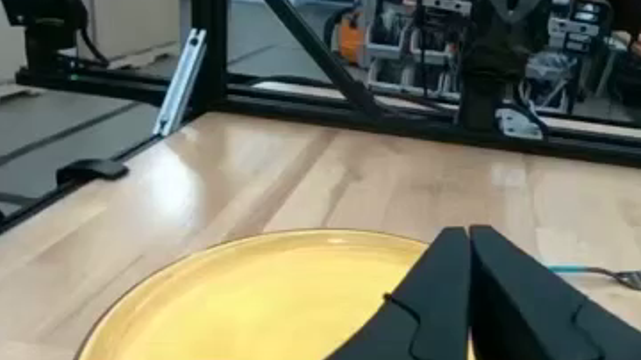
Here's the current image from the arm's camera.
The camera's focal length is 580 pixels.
Question: The yellow plate @ (260, 302) within 10 centimetres of the fingers' ends? Reply YES or NO.
Answer: NO

